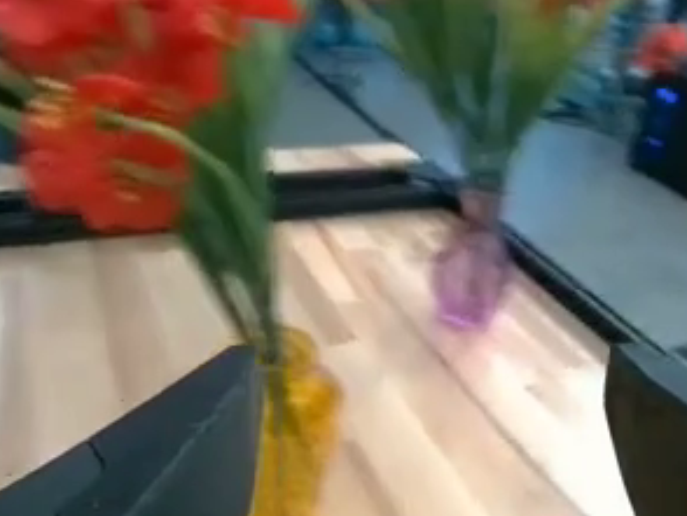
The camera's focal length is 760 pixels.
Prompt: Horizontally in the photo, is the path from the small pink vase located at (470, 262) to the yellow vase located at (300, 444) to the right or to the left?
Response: Left.

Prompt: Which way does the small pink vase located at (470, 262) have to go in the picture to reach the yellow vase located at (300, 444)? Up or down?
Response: Down.

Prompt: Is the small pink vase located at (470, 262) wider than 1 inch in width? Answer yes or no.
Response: Yes.

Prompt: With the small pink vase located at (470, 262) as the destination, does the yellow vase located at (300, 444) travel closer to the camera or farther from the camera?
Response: Farther.

